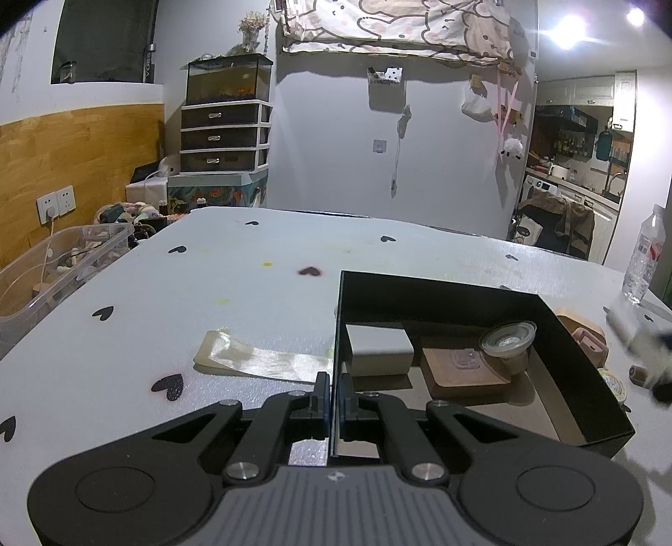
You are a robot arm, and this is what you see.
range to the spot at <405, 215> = 131.5 centimeters.
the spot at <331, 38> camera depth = 90.1 centimeters.
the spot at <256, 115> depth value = 96.4 centimeters.
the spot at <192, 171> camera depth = 106.3 centimeters.
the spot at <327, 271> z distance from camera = 41.4 centimeters.
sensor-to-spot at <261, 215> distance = 60.1 centimeters.
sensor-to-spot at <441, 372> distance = 24.0 centimeters.
